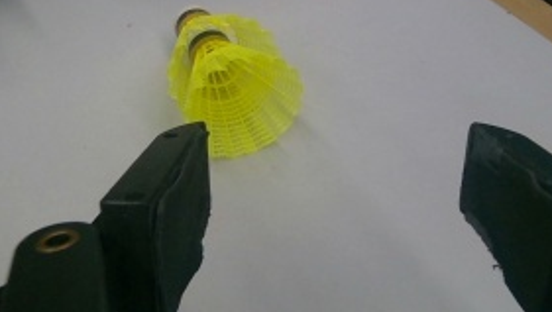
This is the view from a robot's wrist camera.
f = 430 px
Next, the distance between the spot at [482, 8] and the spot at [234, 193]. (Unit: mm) 288 mm
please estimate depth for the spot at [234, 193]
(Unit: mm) 227 mm
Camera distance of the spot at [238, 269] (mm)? 205 mm
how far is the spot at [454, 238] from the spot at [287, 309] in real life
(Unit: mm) 99 mm
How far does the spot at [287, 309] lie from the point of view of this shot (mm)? 198 mm
